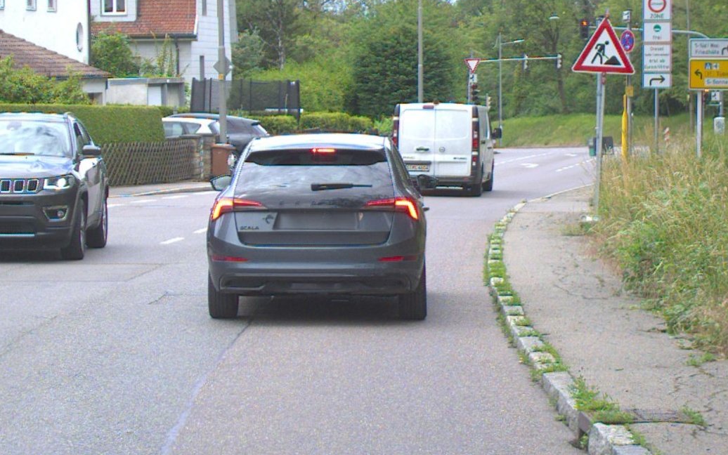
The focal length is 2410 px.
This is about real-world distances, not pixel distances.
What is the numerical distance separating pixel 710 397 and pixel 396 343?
4550mm

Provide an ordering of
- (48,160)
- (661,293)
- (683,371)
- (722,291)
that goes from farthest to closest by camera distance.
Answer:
(48,160) → (661,293) → (722,291) → (683,371)

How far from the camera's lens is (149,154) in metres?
53.5

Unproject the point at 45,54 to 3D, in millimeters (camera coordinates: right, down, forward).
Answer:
(-8771, -4735, 65928)

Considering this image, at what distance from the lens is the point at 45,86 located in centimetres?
5975

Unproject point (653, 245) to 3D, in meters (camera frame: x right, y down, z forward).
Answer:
(2.88, 0.17, 24.13)

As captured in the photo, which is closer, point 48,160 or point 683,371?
point 683,371

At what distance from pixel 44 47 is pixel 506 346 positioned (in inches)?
2038

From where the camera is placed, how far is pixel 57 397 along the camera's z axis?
13773 millimetres

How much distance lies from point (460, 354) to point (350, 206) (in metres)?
1.72

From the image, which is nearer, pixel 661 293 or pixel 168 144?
pixel 661 293

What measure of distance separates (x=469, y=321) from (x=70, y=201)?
7858 mm

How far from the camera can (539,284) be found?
23.0m

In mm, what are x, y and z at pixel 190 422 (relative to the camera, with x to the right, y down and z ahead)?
(-926, 1031, 12818)

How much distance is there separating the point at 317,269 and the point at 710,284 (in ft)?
9.79

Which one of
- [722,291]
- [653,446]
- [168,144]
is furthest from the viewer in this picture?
[168,144]

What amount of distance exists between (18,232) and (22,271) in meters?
1.06

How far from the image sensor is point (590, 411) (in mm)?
12444

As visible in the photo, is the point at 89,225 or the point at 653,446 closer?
the point at 653,446

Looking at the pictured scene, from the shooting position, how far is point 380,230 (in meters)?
17.9

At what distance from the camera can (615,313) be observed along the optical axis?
1898cm

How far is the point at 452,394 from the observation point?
1416cm

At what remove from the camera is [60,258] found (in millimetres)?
27654
